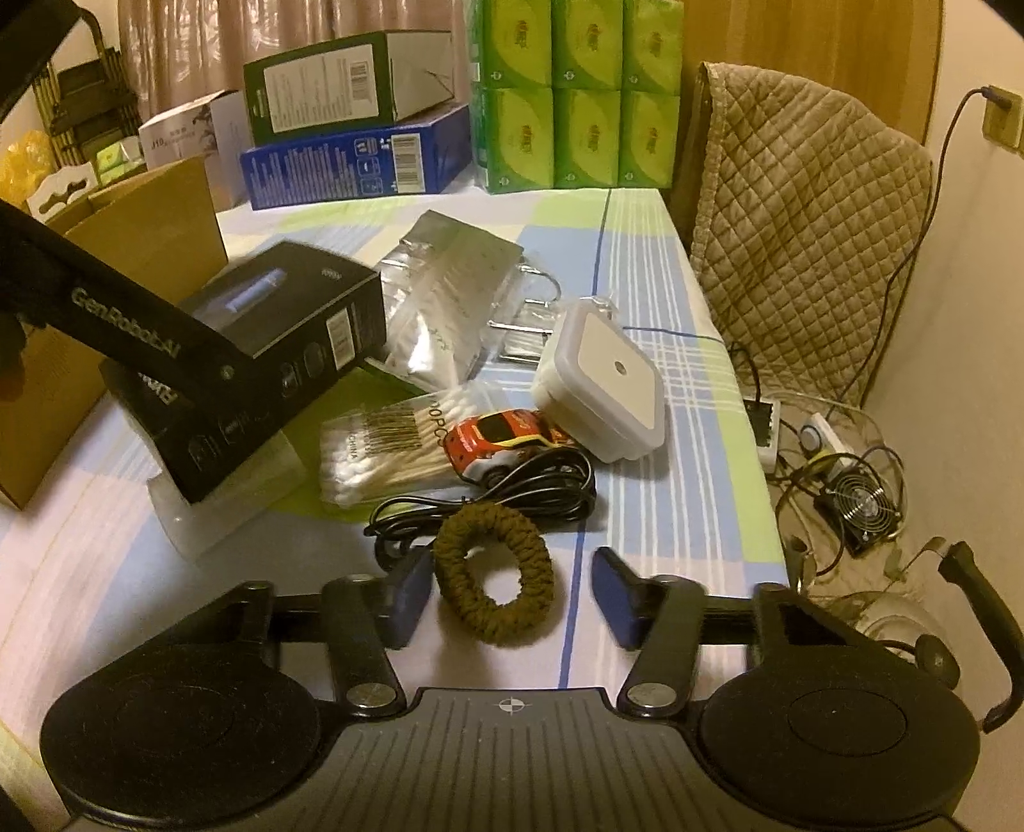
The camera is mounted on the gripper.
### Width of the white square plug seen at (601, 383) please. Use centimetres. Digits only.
7.0

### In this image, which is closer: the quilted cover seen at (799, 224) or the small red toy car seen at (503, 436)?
small red toy car

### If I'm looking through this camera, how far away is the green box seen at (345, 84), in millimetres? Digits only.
417

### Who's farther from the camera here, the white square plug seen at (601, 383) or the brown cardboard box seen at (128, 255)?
brown cardboard box

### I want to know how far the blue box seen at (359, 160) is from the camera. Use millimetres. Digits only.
490

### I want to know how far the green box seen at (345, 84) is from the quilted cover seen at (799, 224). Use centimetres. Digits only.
64.6

